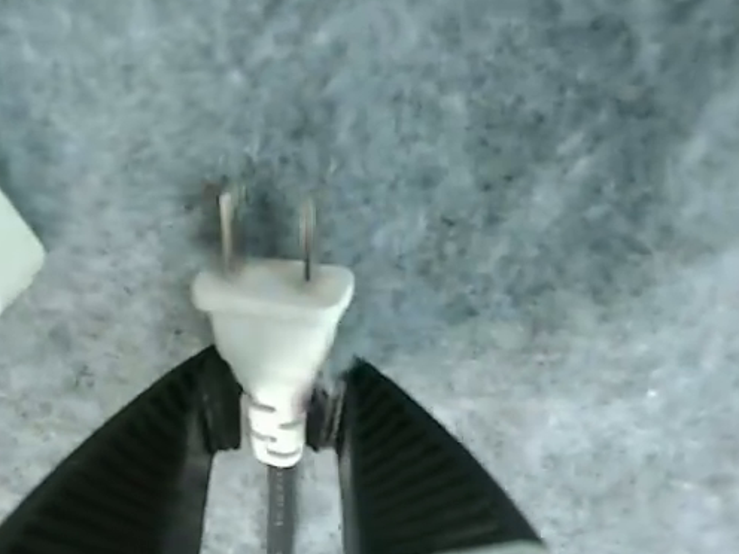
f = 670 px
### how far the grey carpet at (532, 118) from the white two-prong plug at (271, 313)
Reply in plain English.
approx 54 mm

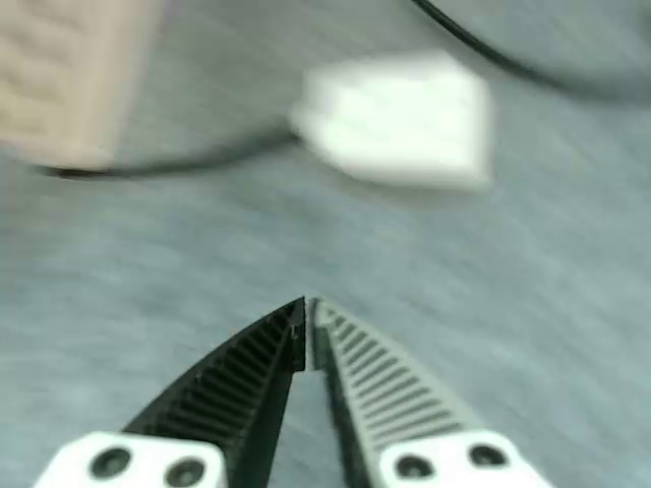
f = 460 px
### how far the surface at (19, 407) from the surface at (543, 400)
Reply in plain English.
approx 184 mm

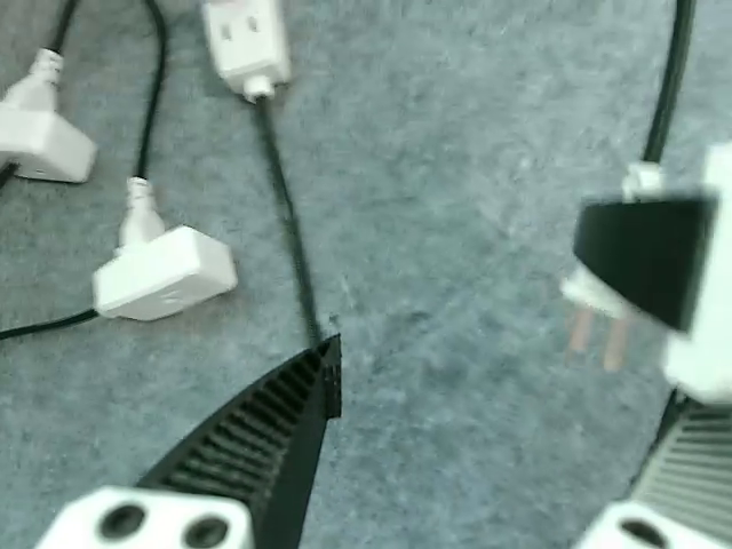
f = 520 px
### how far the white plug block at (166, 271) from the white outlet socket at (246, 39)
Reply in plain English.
approx 92 mm

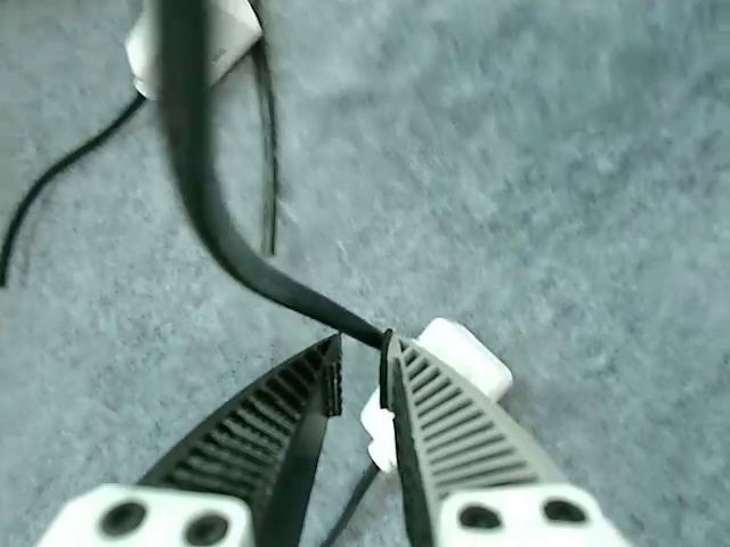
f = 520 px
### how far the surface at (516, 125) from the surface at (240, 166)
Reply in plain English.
approx 106 mm

